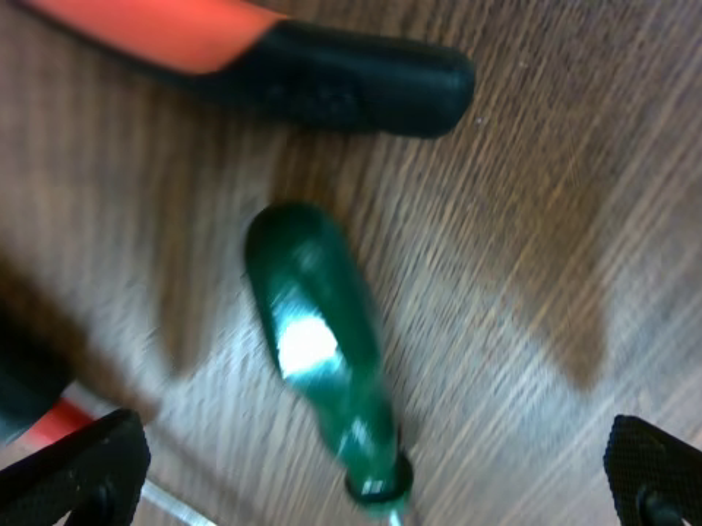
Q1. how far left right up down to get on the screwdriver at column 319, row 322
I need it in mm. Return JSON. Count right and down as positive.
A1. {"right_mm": -8, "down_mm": -32}

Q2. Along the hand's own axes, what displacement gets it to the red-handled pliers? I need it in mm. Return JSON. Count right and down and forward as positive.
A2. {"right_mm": -4, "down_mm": -67, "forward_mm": -12}

